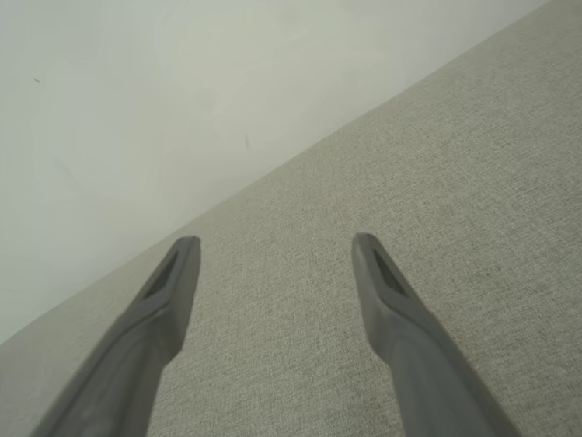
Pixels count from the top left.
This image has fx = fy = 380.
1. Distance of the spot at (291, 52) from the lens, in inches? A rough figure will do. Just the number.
21
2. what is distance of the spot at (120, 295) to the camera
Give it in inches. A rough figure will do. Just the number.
16
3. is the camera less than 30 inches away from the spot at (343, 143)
yes
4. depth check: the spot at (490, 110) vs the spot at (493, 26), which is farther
spot at (493, 26)
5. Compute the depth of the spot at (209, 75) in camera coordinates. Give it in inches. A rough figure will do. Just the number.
21
